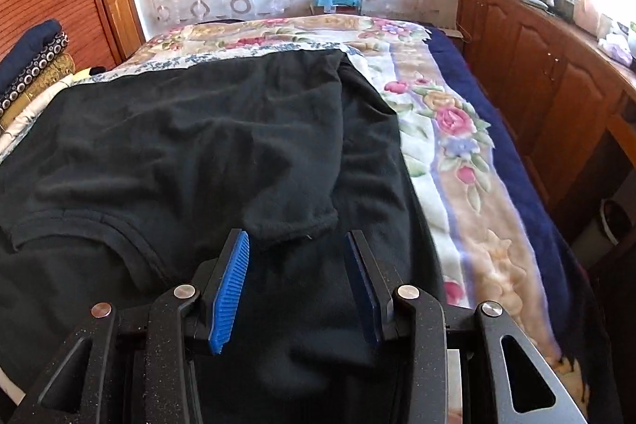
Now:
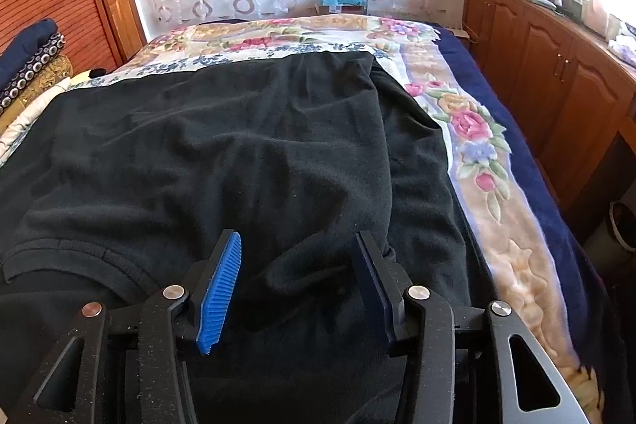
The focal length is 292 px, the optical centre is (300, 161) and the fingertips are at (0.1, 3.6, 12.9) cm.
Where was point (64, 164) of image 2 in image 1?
[68, 148]
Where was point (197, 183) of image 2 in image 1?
[180, 157]
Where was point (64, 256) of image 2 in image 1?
[67, 223]
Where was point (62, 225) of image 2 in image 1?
[66, 197]
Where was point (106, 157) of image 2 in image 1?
[106, 141]
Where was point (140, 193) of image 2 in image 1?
[134, 167]
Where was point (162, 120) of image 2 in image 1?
[155, 109]
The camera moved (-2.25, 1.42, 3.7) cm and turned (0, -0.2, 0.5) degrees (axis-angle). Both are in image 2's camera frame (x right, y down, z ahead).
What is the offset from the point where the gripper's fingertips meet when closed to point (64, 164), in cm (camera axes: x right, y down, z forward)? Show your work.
In image 1: (68, 148)
Lens distortion: too large to triangulate
Estimated depth ~ 21.4 cm
Right of the camera ~ -22.8 cm
Down from the camera ~ 0.3 cm
Offset = (right, down, depth) - fingertips = (-22.8, 0.3, 21.4) - (0.1, 3.6, 12.9) = (-22.9, -3.3, 8.5) cm
Would the fingertips close on that exact spot? no
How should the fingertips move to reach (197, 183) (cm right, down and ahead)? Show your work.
In image 1: (180, 157)
Lens distortion: too large to triangulate
Estimated depth ~ 18.4 cm
Right of the camera ~ -6.8 cm
Down from the camera ~ 1.4 cm
Offset = (right, down, depth) - fingertips = (-6.8, 1.4, 18.4) - (0.1, 3.6, 12.9) = (-6.9, -2.2, 5.5) cm
Would the fingertips close on that exact spot? no
